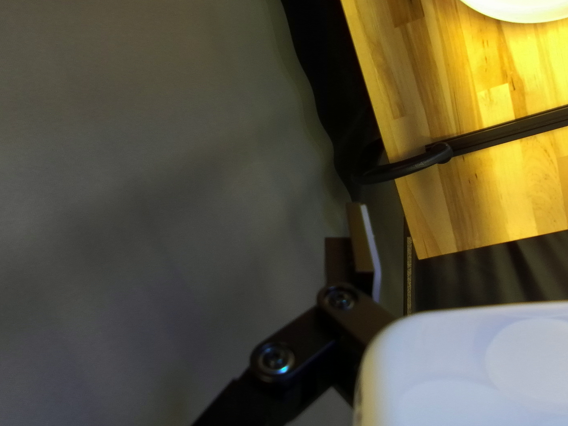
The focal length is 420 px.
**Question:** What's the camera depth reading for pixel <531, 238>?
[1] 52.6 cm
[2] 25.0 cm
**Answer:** 1

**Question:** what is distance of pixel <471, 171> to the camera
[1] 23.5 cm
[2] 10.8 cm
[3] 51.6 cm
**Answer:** 3

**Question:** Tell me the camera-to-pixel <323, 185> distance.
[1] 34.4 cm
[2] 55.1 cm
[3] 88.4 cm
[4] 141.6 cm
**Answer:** 2

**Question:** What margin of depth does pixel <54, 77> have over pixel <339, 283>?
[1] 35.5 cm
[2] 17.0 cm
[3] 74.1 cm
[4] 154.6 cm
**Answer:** 2

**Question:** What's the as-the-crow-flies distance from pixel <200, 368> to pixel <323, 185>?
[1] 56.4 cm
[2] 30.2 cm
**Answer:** 2

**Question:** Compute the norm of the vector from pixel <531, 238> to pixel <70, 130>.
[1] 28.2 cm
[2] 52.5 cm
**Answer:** 2

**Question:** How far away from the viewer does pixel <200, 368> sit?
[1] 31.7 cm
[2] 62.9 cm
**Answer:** 1

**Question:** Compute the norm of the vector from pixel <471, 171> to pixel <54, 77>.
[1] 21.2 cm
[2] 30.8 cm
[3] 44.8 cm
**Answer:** 3

